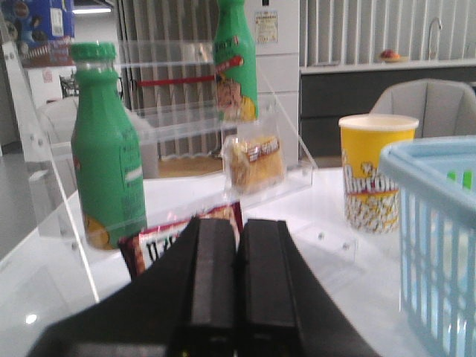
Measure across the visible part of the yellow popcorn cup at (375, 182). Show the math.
True span ≈ 20.4 cm
Edges: (373, 232), (378, 115)
Span in the image = √((378 - 373)² + (232 - 115)²) = 117 px
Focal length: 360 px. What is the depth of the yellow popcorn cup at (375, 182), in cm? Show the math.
Distance = focal length · true span / span in the image = 360 · 20.4 / 117 = 62.8 cm
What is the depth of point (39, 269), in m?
0.55
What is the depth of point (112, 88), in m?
0.36
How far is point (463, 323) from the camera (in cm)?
29.9
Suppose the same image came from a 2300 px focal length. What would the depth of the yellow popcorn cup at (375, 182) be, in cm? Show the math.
Distance = focal length · true span / span in the image = 2300 · 20.4 / 117 = 401.0 cm
